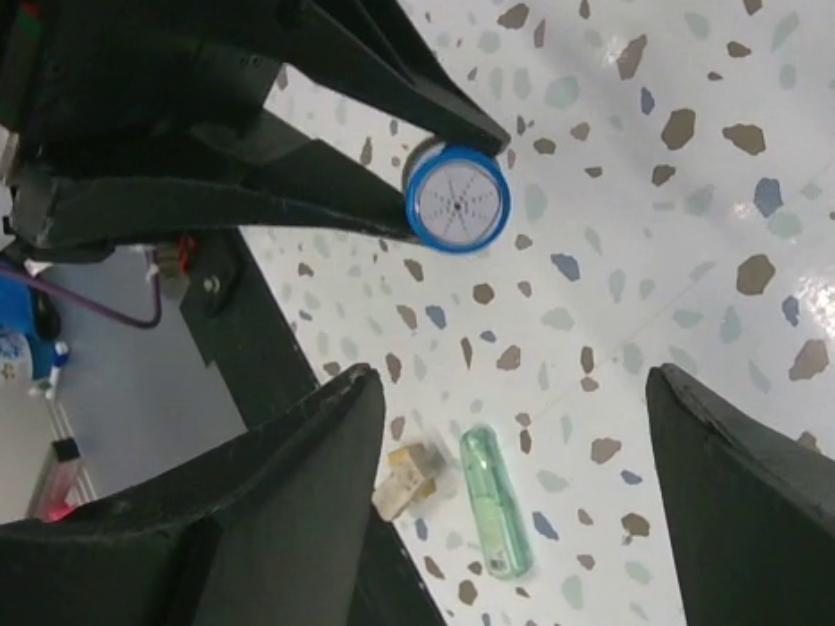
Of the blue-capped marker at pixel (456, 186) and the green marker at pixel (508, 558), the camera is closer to the blue-capped marker.
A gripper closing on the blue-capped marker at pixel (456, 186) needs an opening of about 2.7 cm.
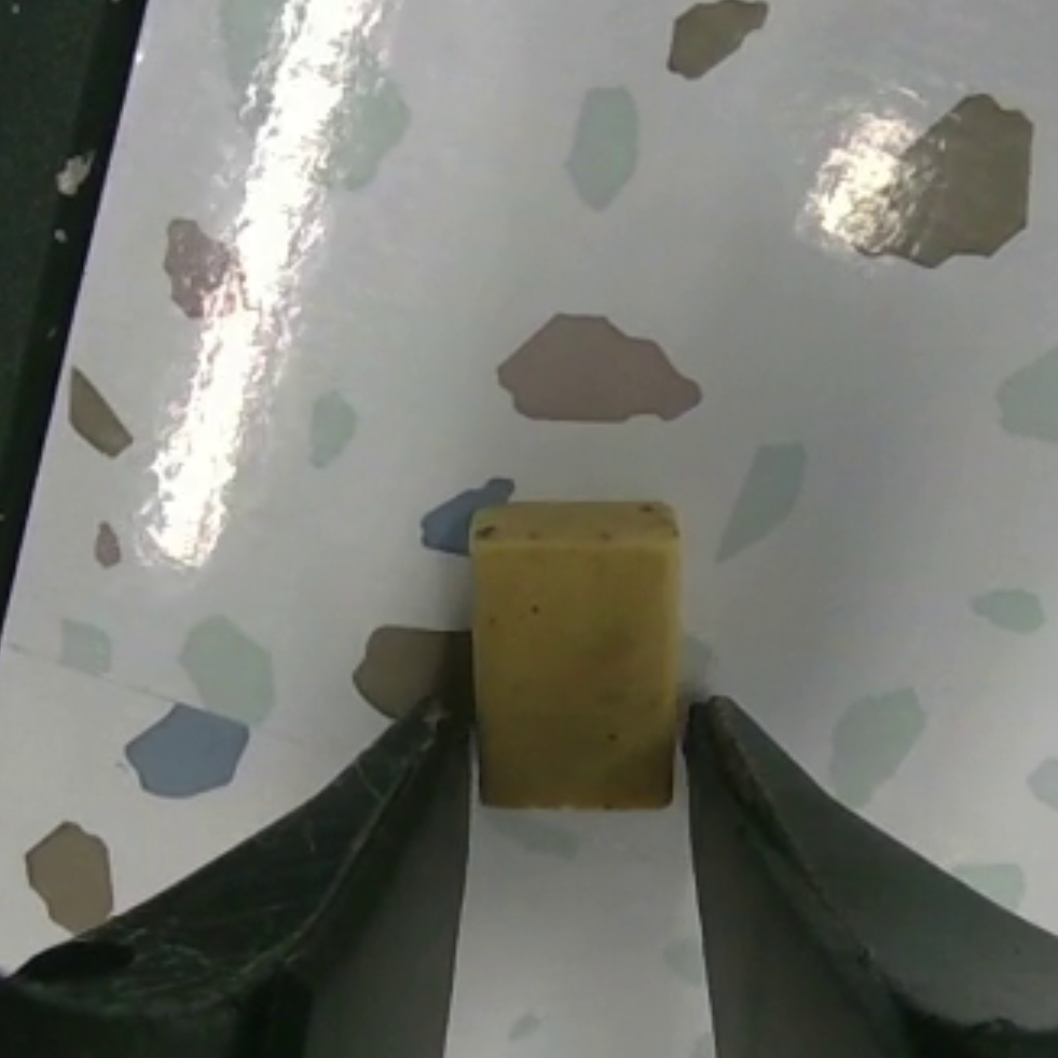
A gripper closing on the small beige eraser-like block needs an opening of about 2.2 cm.
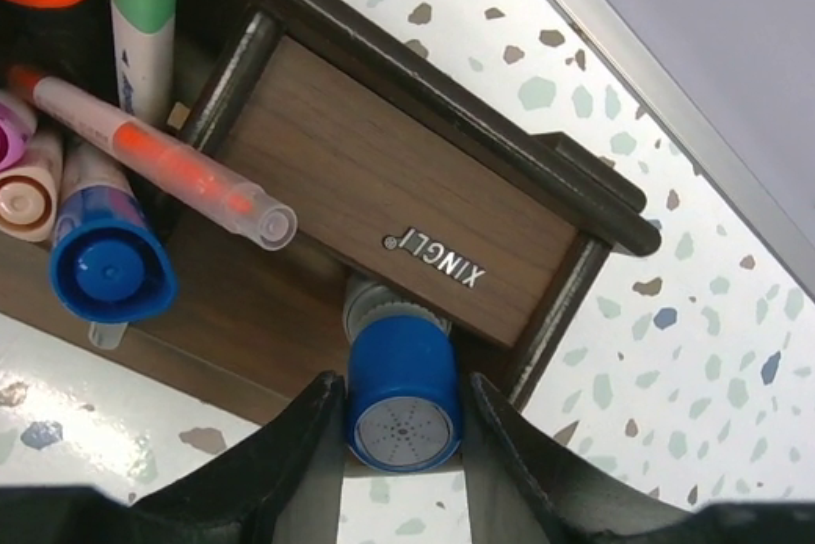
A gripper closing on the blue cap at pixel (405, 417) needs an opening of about 2.4 cm.
